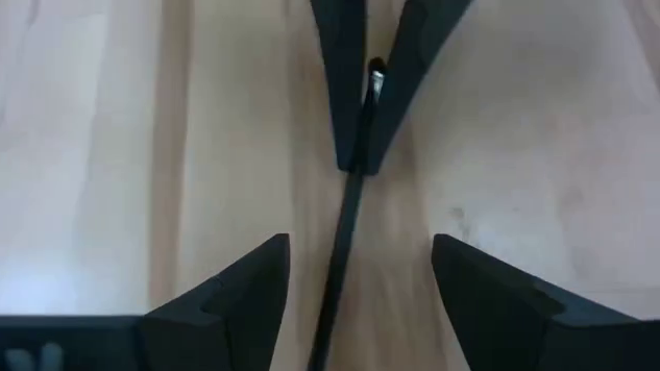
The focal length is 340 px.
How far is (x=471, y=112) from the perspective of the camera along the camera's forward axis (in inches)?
4.64

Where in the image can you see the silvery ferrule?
(375, 78)

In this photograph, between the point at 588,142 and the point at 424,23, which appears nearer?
the point at 424,23

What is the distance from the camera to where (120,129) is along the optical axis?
0.429 feet

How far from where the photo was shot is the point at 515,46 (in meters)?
0.123

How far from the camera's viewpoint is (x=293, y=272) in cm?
10.9

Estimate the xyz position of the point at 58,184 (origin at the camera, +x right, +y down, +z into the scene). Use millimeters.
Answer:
(-103, 0, 127)

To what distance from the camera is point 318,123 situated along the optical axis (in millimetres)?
122

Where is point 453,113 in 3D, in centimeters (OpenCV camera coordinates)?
(4.3, -2.5, 11.8)

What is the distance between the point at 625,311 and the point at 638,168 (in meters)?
0.045

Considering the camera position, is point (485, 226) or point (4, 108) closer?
point (485, 226)

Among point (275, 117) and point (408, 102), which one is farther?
point (275, 117)

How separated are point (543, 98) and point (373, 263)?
0.269ft

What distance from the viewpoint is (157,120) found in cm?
13.0

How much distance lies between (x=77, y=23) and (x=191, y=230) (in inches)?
4.48

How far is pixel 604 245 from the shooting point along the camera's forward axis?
0.101 m

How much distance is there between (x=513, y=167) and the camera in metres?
0.111

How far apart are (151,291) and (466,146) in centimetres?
11.7
